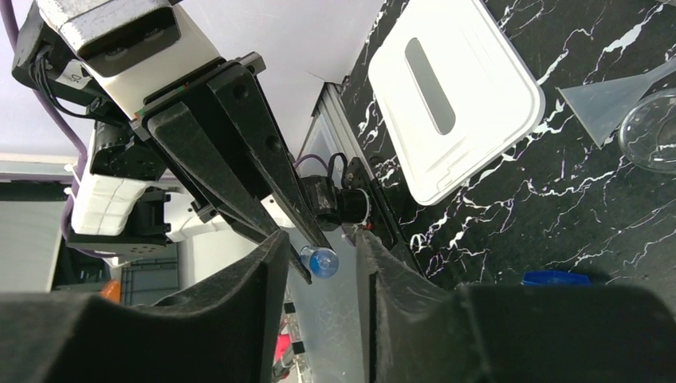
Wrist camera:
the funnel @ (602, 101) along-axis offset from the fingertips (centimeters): 16
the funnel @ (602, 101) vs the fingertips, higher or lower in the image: higher
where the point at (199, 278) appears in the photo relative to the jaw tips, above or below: below
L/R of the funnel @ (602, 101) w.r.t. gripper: right
